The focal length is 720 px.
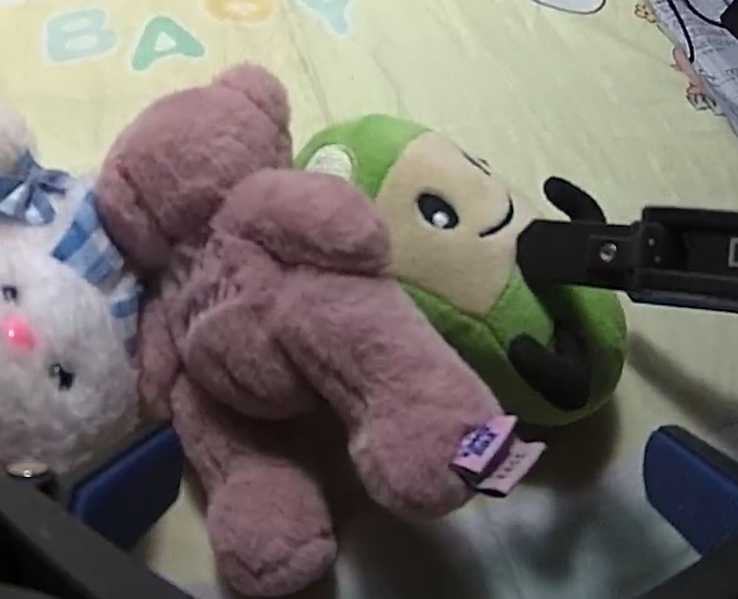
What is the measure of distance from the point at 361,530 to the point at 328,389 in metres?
0.07

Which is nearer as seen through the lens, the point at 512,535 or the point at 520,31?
the point at 512,535

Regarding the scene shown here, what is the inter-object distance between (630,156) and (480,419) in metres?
0.21

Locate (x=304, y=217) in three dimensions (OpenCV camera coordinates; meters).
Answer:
(-0.017, -0.021, 0.183)

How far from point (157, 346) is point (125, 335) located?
0.056ft

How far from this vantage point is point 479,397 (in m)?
0.17

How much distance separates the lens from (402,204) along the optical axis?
207 mm

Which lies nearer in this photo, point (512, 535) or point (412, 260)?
point (412, 260)

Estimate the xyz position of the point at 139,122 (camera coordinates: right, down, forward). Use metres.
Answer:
(-0.068, -0.051, 0.198)

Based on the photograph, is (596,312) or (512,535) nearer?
(596,312)

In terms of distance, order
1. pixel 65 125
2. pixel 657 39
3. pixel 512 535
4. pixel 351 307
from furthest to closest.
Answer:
1. pixel 657 39
2. pixel 65 125
3. pixel 512 535
4. pixel 351 307

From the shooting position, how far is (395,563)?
0.23 meters

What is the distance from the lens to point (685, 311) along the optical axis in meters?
0.29

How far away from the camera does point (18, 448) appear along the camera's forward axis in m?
0.15

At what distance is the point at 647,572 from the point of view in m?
0.23

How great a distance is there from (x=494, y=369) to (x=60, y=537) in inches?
5.82

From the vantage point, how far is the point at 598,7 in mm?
379

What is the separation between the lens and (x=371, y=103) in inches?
12.48

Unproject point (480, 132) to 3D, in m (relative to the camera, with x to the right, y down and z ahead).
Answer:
(0.051, -0.076, 0.318)

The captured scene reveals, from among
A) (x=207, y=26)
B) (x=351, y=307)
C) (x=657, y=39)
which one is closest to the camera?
(x=351, y=307)

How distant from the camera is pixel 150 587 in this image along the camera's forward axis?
7.1 centimetres

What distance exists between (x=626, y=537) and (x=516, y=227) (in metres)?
0.12

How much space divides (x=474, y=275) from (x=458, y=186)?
28 millimetres
